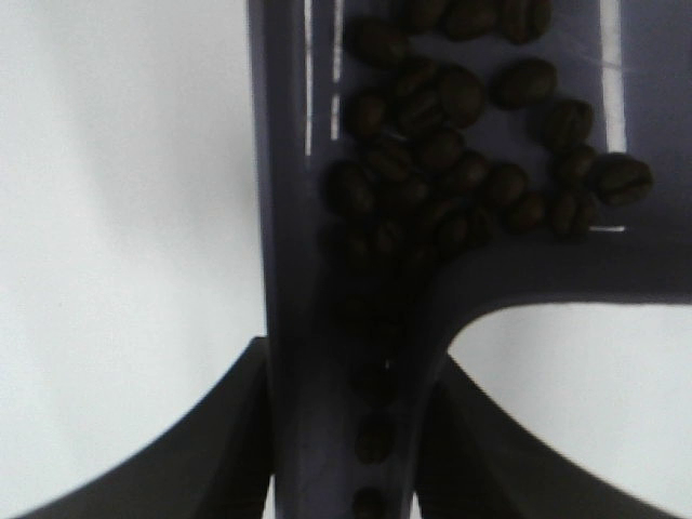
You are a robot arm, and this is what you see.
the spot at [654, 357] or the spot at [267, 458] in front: The spot at [267, 458]
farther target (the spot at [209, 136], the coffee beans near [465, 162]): The spot at [209, 136]
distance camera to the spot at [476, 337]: 0.18 m
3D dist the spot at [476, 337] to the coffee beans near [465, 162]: 0.09 m
